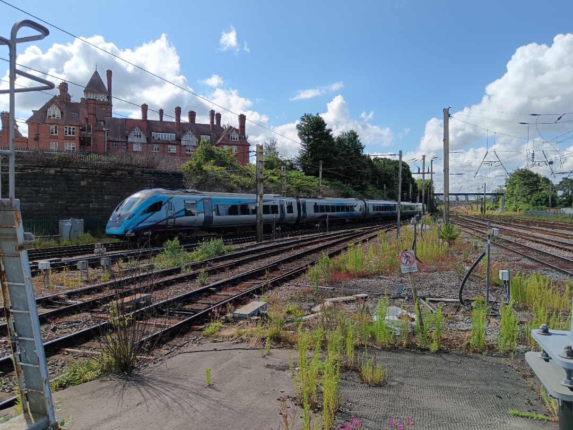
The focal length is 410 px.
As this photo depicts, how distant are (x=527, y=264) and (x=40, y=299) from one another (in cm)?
1461

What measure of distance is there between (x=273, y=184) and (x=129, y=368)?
4322 centimetres

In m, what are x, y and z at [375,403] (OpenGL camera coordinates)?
(0.84, -1.77, -3.85)

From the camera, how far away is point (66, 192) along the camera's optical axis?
2331 centimetres

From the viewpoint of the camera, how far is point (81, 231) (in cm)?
2180

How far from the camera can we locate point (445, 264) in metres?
13.4

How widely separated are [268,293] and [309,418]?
637 centimetres

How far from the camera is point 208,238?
22.8 metres

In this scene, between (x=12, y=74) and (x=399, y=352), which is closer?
(x=12, y=74)

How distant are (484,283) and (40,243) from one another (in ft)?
60.0

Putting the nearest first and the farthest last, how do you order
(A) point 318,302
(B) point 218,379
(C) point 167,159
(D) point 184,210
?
(B) point 218,379
(A) point 318,302
(D) point 184,210
(C) point 167,159

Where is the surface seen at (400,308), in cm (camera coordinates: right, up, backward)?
(184, -151, -661)

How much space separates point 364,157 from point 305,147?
12.4 meters

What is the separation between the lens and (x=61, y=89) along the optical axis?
59.2 meters

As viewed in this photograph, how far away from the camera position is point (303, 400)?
3.71 m

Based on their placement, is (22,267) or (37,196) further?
(37,196)

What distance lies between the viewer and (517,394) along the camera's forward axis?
13.2 ft

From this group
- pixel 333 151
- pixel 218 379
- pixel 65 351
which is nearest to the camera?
pixel 218 379

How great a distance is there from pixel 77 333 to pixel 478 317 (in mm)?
5946

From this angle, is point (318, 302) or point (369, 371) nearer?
point (369, 371)

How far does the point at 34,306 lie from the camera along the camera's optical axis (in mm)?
2699

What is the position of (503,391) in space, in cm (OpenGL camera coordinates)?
(217, -177, -411)

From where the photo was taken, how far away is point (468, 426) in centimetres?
344
